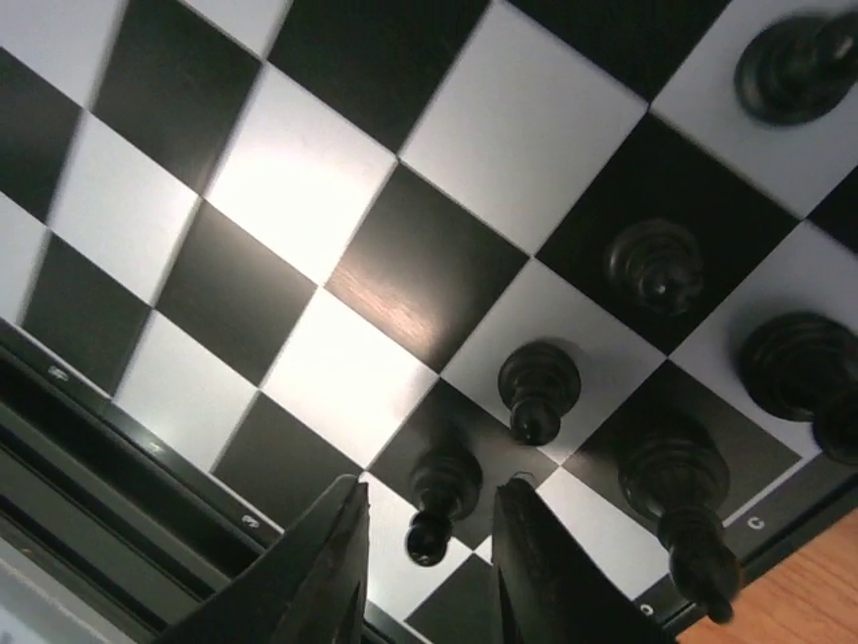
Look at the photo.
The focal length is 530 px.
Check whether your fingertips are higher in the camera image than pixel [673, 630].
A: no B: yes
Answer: B: yes
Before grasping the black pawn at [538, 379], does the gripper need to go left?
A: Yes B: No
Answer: B: No
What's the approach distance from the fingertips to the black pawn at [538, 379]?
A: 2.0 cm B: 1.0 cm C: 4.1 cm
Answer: B: 1.0 cm
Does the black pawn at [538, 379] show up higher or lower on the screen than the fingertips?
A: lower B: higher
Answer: B: higher
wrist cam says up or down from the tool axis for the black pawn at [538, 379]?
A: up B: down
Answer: A: up
